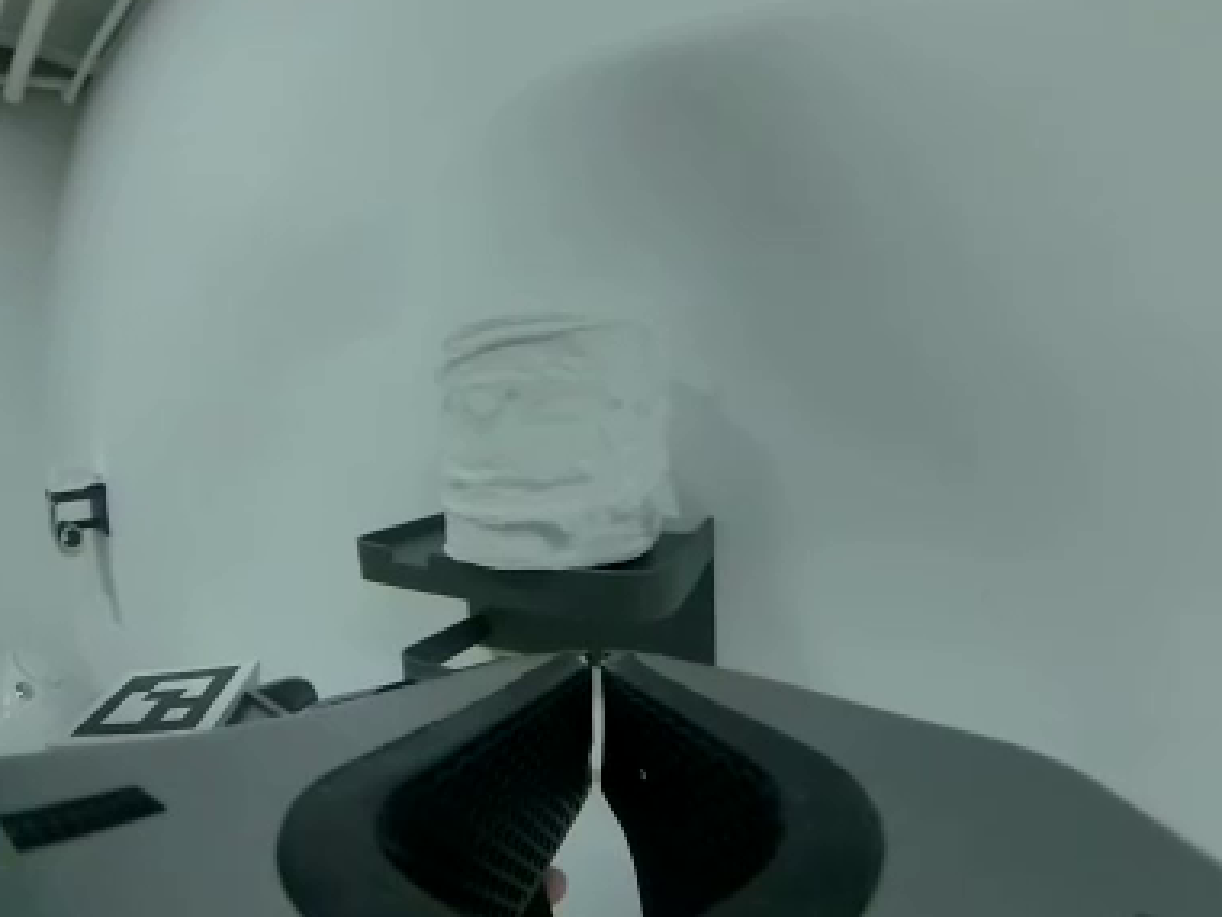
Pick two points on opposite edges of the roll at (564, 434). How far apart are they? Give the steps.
Actual size ≈ 9.7 cm
Opposite edges: (564, 313), (564, 567)
Size in pixels = 567 - 313 = 254 px
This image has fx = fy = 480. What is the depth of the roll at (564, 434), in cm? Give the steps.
Distance from the camera = focal length * actual size / size in pixels = 480 * 9.7 / 254 = 18.3 cm
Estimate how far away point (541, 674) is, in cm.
9.2
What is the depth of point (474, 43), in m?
0.298
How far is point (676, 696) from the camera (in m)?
0.081
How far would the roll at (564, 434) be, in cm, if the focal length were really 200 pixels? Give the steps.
Distance from the camera = focal length * actual size / size in pixels = 200 * 9.7 / 254 = 7.6 cm
